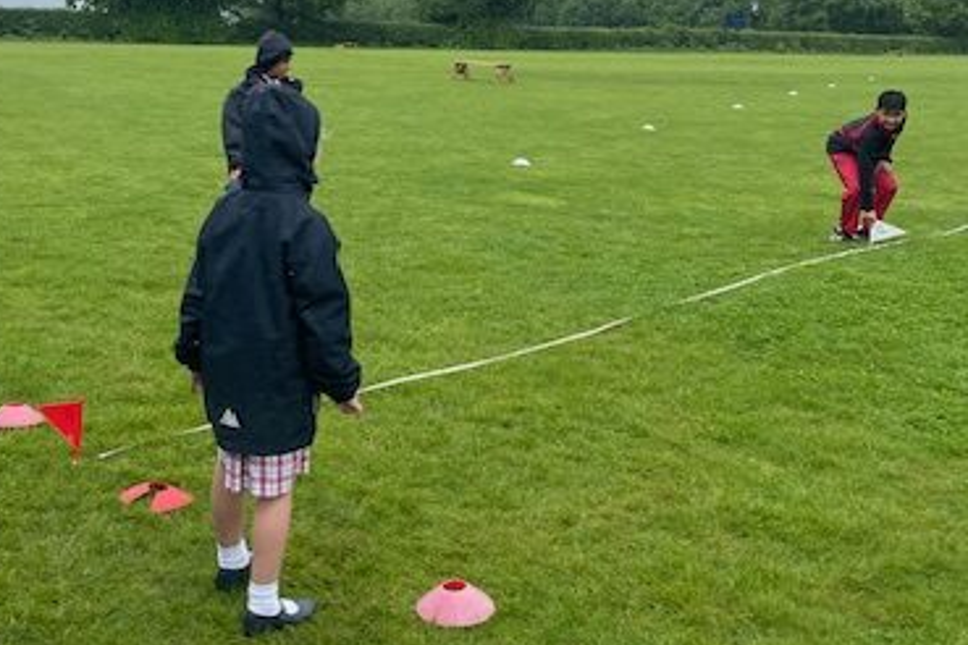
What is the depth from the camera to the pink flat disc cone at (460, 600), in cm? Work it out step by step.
Edges: (415, 606), (496, 606)
True span across the view ≈ 31.5 cm
Span in the image = 496 - 415 = 81 px
Focal length ≈ 1210 px
Depth = focal length * true span / span in the image = 1210 * 31.5 / 81 = 470.6 cm
